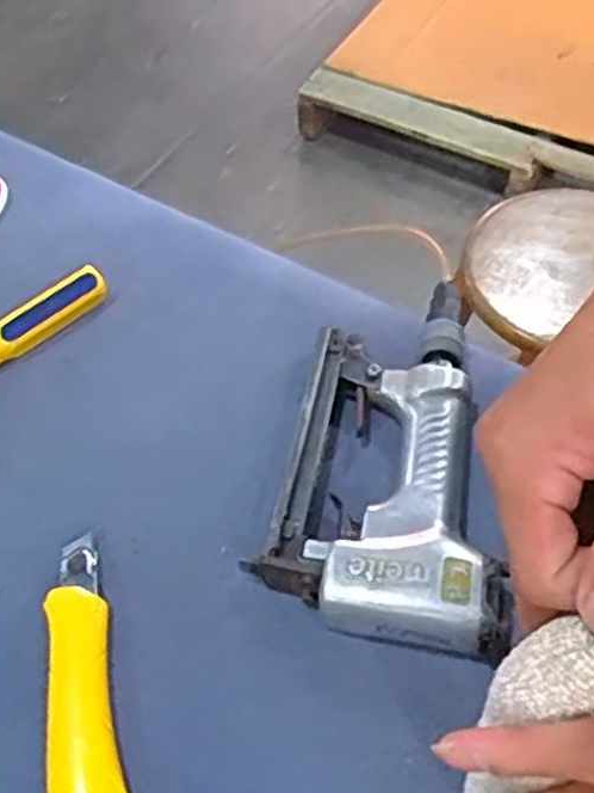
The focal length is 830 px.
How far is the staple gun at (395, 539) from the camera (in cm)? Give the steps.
Endpoints: (441, 282), (441, 652)
Physical size ≈ 21.6 cm
Size in the image = 652 - 282 = 370 px
Depth = focal length · physical size / size in the image = 830 · 21.6 / 370 = 48.5 cm
